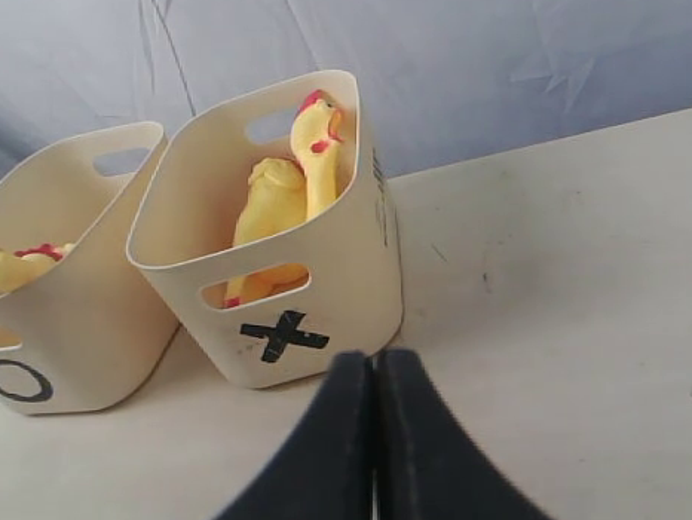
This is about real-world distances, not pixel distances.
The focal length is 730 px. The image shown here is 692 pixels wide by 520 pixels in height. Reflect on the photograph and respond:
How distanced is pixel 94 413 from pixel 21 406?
0.07m

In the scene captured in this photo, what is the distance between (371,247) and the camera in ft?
1.73

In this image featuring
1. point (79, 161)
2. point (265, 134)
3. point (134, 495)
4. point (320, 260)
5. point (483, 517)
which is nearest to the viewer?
point (483, 517)

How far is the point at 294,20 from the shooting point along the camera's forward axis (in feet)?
2.65

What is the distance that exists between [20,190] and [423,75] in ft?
1.46

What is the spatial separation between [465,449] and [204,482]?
0.48 metres

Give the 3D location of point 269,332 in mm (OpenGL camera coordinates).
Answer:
(-55, -51, -532)

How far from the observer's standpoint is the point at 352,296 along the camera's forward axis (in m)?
0.52

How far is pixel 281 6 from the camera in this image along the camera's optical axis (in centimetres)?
79.8

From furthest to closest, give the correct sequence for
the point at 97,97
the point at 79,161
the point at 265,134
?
the point at 97,97 → the point at 79,161 → the point at 265,134

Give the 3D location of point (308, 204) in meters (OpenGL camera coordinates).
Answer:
(-0.033, 0.048, -0.633)

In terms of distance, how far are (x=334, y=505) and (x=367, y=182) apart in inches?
17.98

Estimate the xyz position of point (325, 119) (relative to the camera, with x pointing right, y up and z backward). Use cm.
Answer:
(-1.8, 12.5, -64.5)

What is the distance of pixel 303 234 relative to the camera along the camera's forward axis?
0.47m

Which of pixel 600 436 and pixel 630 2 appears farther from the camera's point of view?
pixel 630 2

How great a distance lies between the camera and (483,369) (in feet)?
1.70

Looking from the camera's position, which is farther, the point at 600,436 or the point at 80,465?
the point at 80,465

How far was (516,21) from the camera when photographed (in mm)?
760

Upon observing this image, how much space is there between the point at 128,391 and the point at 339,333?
209 mm

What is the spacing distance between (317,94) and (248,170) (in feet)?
0.34

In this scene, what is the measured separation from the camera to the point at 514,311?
551mm

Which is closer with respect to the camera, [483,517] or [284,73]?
[483,517]

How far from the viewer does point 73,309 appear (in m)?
0.57
